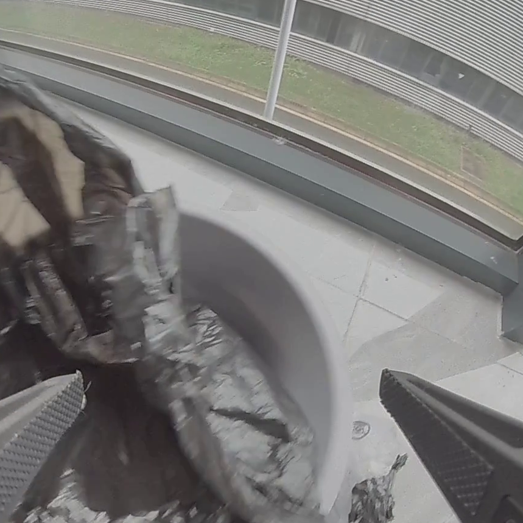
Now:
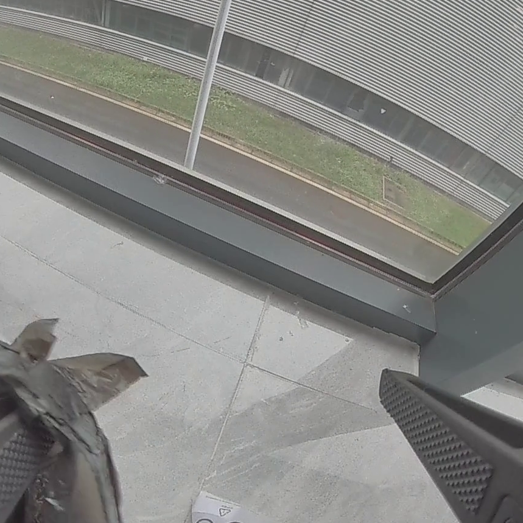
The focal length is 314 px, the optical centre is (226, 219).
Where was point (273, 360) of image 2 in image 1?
[379, 296]
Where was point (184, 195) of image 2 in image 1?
[299, 152]
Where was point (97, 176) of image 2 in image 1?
[220, 135]
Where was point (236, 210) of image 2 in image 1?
[344, 166]
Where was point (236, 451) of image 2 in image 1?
[351, 371]
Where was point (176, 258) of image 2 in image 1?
[293, 207]
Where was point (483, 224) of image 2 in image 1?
out of view
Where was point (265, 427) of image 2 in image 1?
[374, 352]
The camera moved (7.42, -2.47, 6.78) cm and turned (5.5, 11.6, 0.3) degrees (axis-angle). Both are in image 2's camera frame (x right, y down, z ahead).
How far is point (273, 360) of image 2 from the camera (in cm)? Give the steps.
In image 1: (379, 296)
Lens distortion: too large to triangulate
Estimated depth ≈ 36.7 cm
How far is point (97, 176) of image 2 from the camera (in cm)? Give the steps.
In image 1: (220, 135)
Lens distortion: too large to triangulate
Estimated depth ≈ 43.6 cm
